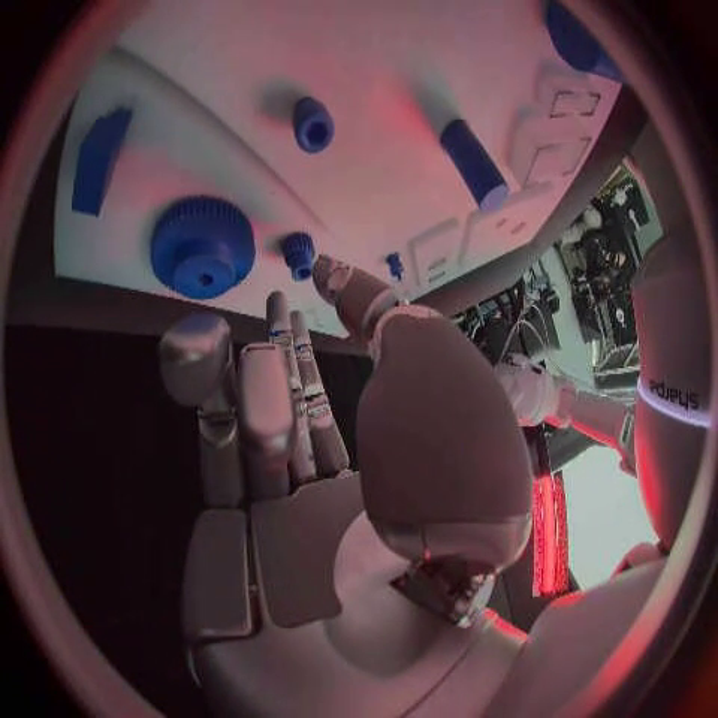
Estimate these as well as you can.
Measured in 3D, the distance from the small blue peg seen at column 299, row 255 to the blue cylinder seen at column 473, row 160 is 0.109 m.
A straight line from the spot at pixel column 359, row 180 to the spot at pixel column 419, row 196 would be 0.052 m long.
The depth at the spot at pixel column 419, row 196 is 0.124 m.
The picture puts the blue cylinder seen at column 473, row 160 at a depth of 0.066 m.
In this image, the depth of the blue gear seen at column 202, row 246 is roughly 0.076 m.
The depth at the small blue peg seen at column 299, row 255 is 0.124 m.
